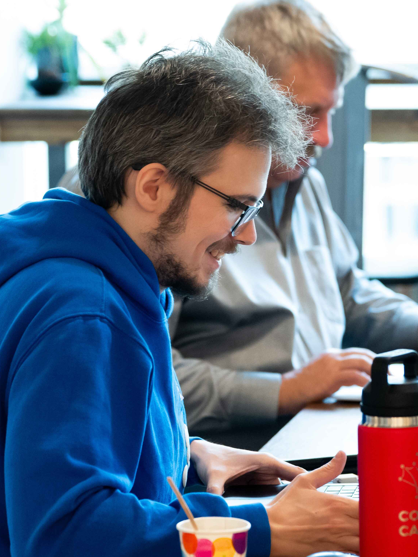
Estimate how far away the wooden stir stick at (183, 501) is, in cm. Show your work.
Endpoints: (168, 476), (197, 530)
True size ≈ 6.9 cm
Apparent size = sqrt((197 - 168)^2 + (530 - 476)^2) = 61 px
Focal length ≈ 2480 px
Distance = focal length * true size / apparent size = 2480 * 6.9 / 61 = 280.5 cm
